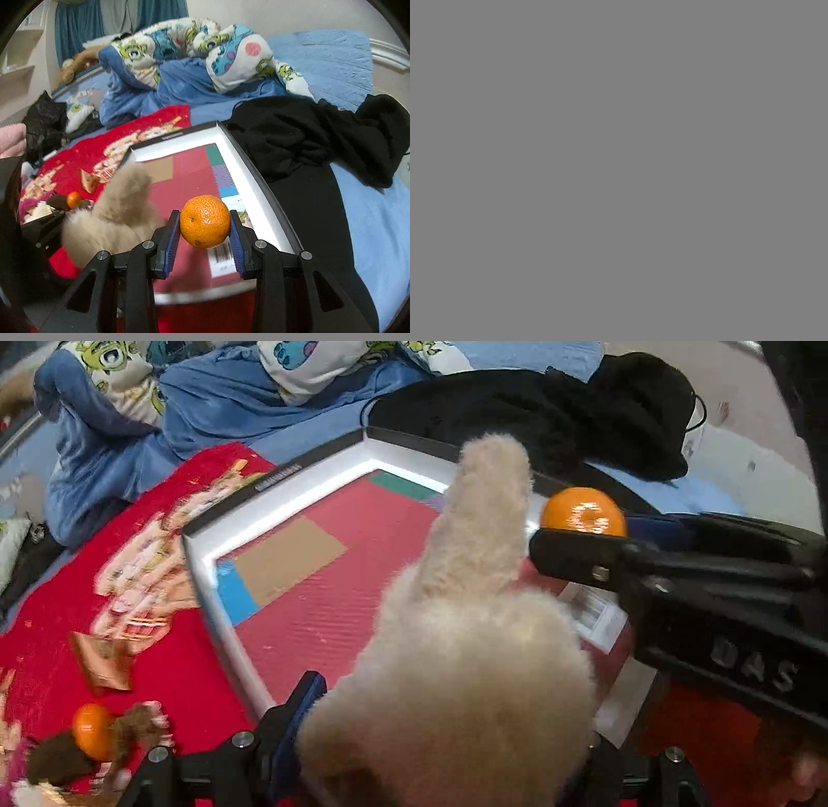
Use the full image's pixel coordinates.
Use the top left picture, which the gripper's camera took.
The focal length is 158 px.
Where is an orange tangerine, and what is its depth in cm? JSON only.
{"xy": [205, 221], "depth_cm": 9.7}
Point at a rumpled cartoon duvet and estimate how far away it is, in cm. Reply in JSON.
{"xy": [192, 56], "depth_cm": 84.5}
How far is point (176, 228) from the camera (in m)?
0.096
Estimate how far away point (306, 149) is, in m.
0.221
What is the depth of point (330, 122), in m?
0.197
